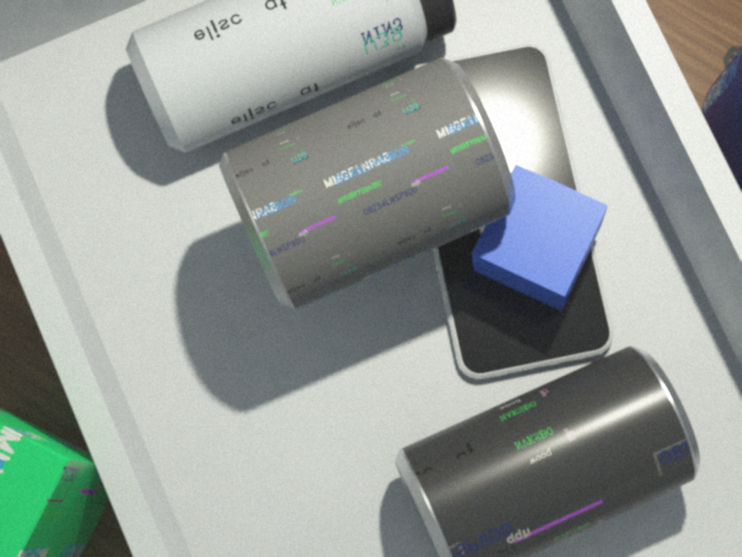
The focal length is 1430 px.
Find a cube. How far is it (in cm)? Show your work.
Pixel: (540, 238)
Edge pixels: (500, 219), (585, 258)
Apparent size = √((585 − 500)² + (258 − 219)²) = 94 px
Actual size ≈ 4.1 cm
Distance = focal length × actual size / apparent size = 1430 × 4.1 / 94 = 62.4 cm
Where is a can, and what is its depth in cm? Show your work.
Pixel: (369, 182)
Edge pixels: (248, 236), (493, 127)
Apparent size = √((493 − 248)² + (236 − 127)²) = 268 px
Actual size ≈ 10.9 cm
Distance = focal length × actual size / apparent size = 1430 × 10.9 / 268 = 58.2 cm
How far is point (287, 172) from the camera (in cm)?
58.3
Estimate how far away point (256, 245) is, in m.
0.582
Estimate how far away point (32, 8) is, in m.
0.662
